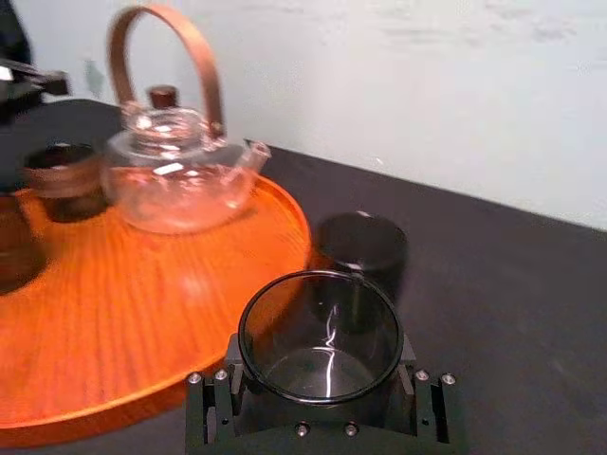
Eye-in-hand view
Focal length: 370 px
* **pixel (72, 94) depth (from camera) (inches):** 33.2
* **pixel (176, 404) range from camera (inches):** 8.3
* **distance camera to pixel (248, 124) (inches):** 22.8
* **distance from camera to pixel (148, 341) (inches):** 9.8
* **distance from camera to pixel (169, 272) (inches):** 12.1
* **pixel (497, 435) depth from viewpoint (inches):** 7.7
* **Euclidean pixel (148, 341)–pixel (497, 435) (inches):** 8.5
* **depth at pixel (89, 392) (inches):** 8.5
